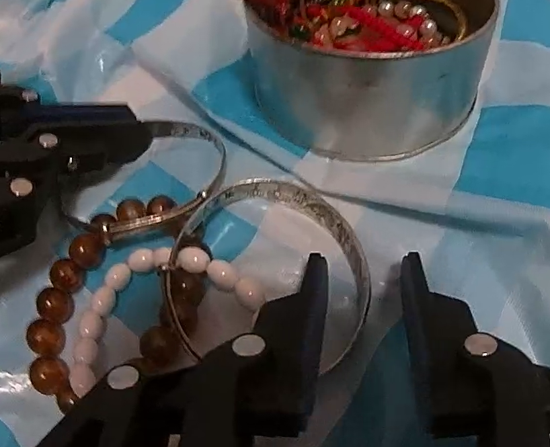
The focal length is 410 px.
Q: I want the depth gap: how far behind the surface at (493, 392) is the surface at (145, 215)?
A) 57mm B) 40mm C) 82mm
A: C)
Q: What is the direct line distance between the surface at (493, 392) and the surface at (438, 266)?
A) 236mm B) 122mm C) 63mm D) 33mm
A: C)
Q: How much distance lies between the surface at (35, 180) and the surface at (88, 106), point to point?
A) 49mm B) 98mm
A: A)
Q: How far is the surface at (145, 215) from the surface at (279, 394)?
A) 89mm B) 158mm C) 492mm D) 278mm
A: A)
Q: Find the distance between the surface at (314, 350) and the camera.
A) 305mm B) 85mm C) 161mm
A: B)
